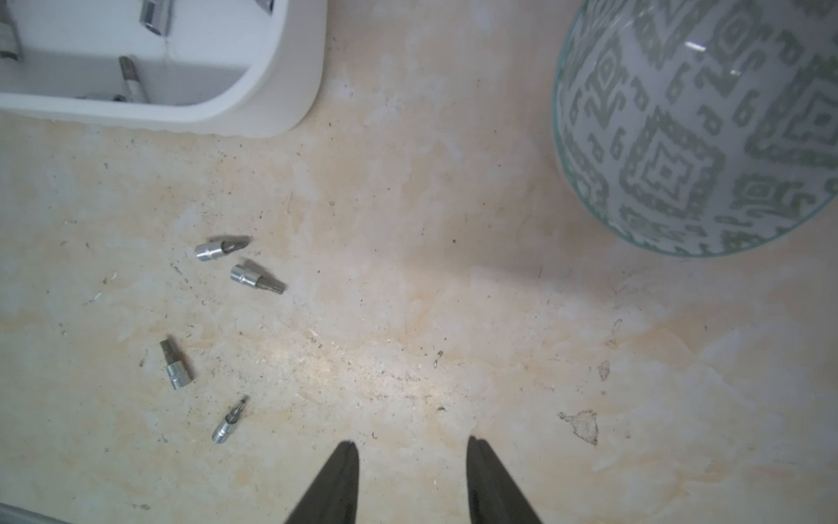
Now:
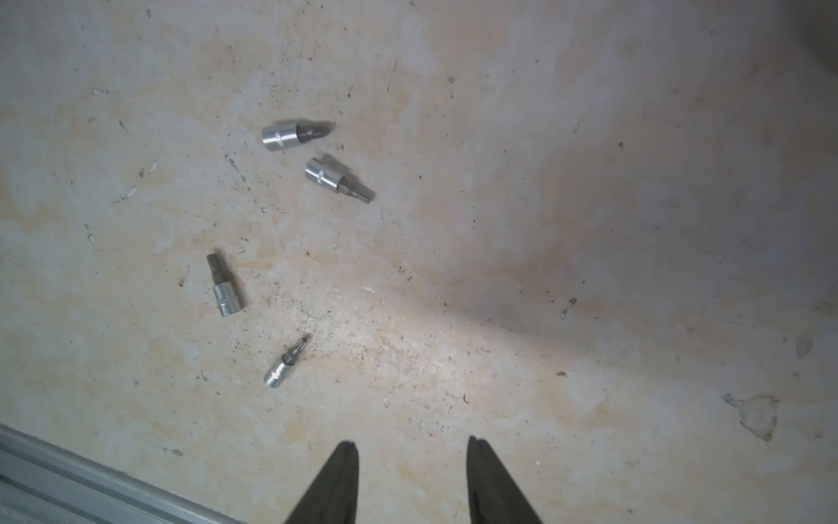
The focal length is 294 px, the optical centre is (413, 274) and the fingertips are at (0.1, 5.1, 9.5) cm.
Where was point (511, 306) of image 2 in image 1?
[397, 361]
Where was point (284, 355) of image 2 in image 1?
[227, 415]
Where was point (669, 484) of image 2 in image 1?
[534, 486]
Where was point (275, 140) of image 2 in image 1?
[205, 254]
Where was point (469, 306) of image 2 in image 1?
[367, 363]
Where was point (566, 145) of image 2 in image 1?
[417, 244]
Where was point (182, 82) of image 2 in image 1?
[134, 213]
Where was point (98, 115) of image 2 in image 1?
[69, 240]
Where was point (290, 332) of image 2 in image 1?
[232, 396]
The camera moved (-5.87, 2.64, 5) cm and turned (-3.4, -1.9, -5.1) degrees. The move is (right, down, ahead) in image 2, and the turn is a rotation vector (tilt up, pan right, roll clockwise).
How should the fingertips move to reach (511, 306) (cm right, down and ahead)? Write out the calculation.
Same point in image 1: (397, 361)
Lens distortion: small
Corrected for the turn = (397, 361) rotated by (3.4, 1.9, 5.1) degrees = (400, 341)
Shift in x = 400 - 511 = -111 px
Pixels from centre = 400 - 413 = -13 px
Depth = (focal length × move right - pixels from centre × move ahead) / shift = (294 × (-5.87) - (-13) × 5) / (-111) = (-1725.78 - (-65)) / (-111) = -1660.78 / (-111) = 15.0 cm
Right of the camera = (x - centre x) × depth / focal length = (511 - 413) × 15.0 / 294 = 5.0 cm
Down from the camera = (y - centre y) × depth / focal length = (306 - 274) × 15.0 / 294 = 1.6 cm
From the fingertips = (right, down, depth) - fingertips = (5.0, 1.6, 15.0) - (0.1, 5.1, 9.5) = (4.9, -3.5, 5.5) cm
If I closed now, would that point be between the fingertips? no
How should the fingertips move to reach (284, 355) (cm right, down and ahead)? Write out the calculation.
Same point in image 1: (227, 415)
Lens distortion: small
Corrected for the turn = (227, 415) rotated by (3.4, 1.9, 5.1) degrees = (234, 376)
Shift in x = 234 - 284 = -50 px
Pixels from centre = 234 - 413 = -179 px
Depth = (focal length × move right - pixels from centre × move ahead) / shift = (294 × (-5.87) - (-179) × 5) / (-50) = (-1725.78 - (-895)) / (-50) = -830.78 / (-50) = 16.6 cm
Right of the camera ≈ -7.4 cm
Down from the camera ≈ 4.3 cm
From the fingertips = (right, down, depth) - fingertips = (-7.4, 4.3, 16.6) - (0.1, 5.1, 9.5) = (-7.5, -0.8, 7.1) cm
If I closed now, would that point be between the fingertips? no
